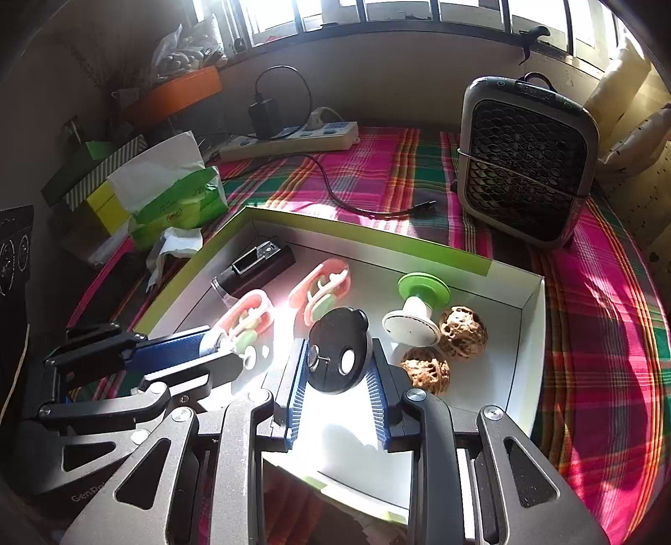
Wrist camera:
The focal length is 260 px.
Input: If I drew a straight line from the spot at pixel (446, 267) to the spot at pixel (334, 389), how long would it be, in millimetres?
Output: Straight line: 108 mm.
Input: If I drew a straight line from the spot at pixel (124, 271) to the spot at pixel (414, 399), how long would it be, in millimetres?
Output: Straight line: 360 mm.
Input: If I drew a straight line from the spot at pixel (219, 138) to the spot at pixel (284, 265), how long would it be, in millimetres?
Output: Straight line: 528 mm.
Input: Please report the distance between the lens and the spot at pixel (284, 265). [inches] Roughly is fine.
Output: It's 8 in away.
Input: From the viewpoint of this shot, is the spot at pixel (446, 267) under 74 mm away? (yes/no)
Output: No.
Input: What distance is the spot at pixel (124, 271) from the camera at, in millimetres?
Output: Estimated at 261 mm.
